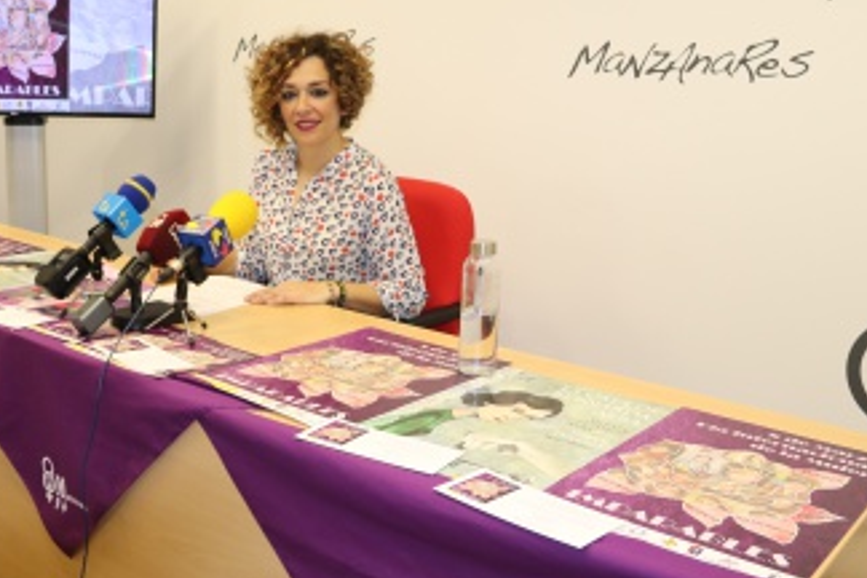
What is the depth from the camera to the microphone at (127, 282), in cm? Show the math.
Edges: (186, 211), (85, 338)
Physical size across the line of sight ≈ 28.9 cm
Apparent size = √((186 - 85)² + (338 - 211)²) = 162 px
Focal length ≈ 980 px
Depth = focal length × physical size / apparent size = 980 × 28.9 / 162 = 174.8 cm
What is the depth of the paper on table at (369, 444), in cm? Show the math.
Edges: (306, 428), (451, 463)
Physical size across the line of sight ≈ 19.4 cm
Apparent size = √((451 - 306)² + (463 - 428)²) = 149 px
Depth = focal length × physical size / apparent size = 980 × 19.4 / 149 = 127.6 cm
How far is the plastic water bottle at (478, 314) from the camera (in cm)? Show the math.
Edges: (482, 238), (477, 374)
Physical size across the line of sight ≈ 21.8 cm
Apparent size = √((482 - 477)² + (374 - 238)²) = 136 px
Depth = focal length × physical size / apparent size = 980 × 21.8 / 136 = 157.1 cm
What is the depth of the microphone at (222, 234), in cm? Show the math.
Edges: (175, 265), (256, 203)
Physical size across the line of sight ≈ 17.9 cm
Apparent size = √((256 - 175)² + (265 - 203)²) = 102 px
Depth = focal length × physical size / apparent size = 980 × 17.9 / 102 = 172.0 cm
